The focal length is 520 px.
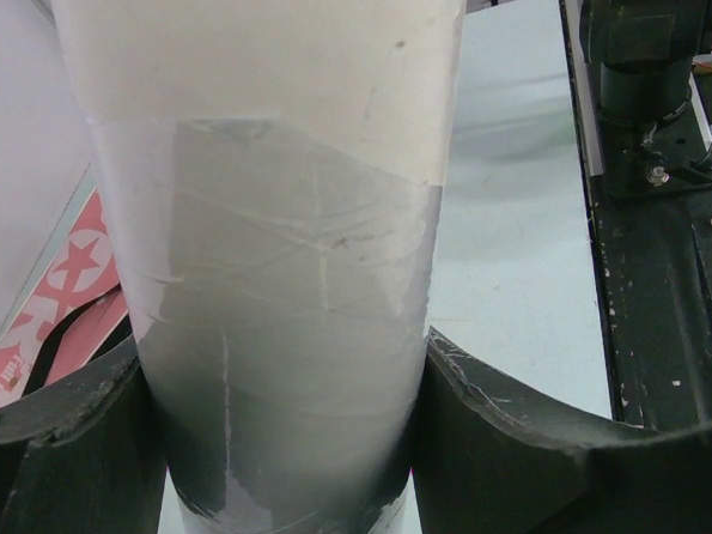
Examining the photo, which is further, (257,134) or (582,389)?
(582,389)

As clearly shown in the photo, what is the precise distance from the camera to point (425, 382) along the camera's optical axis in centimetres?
11.5

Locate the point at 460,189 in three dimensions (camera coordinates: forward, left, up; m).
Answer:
(0.508, -0.098, 0.075)

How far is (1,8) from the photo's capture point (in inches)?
27.50

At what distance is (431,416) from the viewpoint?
111 mm

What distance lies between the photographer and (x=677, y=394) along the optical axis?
34.9 centimetres

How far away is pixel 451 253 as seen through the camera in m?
0.47

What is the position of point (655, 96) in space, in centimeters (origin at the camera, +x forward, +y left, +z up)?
(42.9, -23.5, 13.5)

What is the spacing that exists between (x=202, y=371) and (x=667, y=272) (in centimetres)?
40.0

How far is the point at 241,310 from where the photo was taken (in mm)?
72

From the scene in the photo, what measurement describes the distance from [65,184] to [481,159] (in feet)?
2.12

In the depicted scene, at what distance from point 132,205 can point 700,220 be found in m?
0.44

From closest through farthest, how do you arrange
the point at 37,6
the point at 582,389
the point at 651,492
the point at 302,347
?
the point at 651,492 < the point at 302,347 < the point at 582,389 < the point at 37,6

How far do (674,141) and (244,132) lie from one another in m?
0.48

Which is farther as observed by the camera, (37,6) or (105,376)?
(37,6)

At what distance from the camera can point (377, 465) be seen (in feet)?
0.33

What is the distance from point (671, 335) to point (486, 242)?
0.15m

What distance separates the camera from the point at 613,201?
440 millimetres

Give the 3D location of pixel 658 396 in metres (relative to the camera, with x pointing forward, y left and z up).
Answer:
(0.352, -0.193, -0.084)

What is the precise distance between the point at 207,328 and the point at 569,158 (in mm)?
475

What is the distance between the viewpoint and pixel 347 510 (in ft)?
0.33

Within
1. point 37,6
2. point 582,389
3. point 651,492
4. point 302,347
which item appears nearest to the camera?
point 651,492

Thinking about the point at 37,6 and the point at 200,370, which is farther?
the point at 37,6
